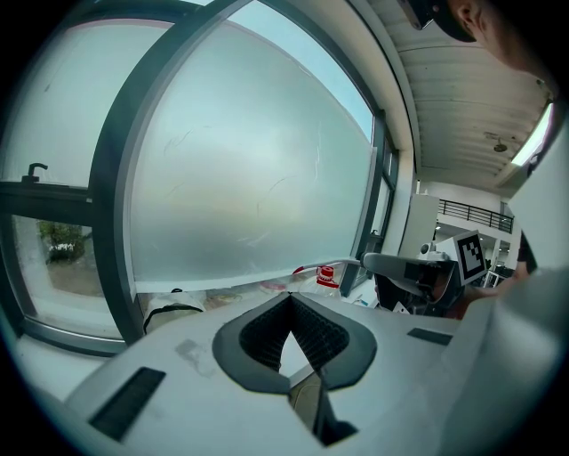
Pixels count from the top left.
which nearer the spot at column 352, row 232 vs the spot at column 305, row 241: the spot at column 305, row 241
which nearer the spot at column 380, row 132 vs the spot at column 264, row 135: the spot at column 264, row 135
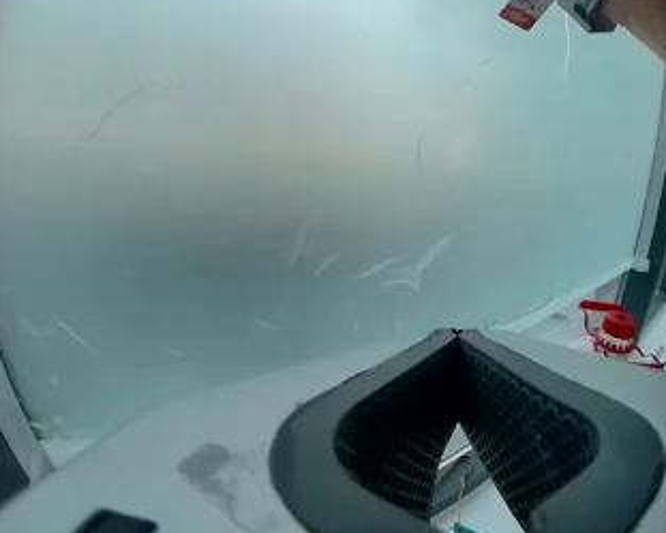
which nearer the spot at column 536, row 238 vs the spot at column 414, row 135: the spot at column 414, row 135
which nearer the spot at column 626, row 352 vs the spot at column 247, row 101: the spot at column 247, row 101
